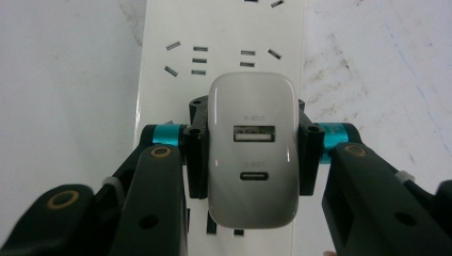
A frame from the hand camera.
Of the charger and the power strip, which sits deeper in the scene? the power strip
Does the charger stretch wider than 0.08 m? Write 1 for yes and 0 for no. 0
Figure out the length of the charger. Measure in meters. 0.059 m
